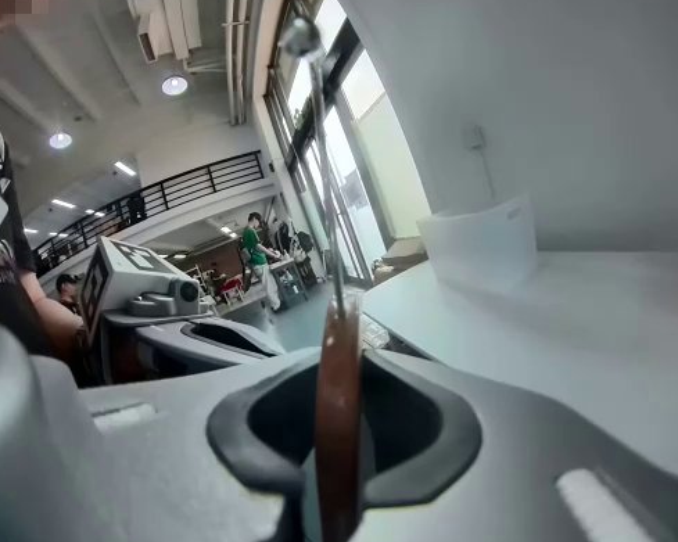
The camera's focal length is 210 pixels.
Pick the farther one: point <375, 304> or point <264, 379>.

point <375, 304>

How far is point <208, 74> located from point <436, 198> (m)?

about 6.112 meters

Roughly how far is point <520, 180> from point <340, 154> in the actual scene (m)?

about 2.174 meters

Let me know whether point <520, 180> is farther from the camera than 0.3 meters.

yes

In terms of distance to the camera, which is greater: point <340, 154> or point <208, 74>?

point <208, 74>

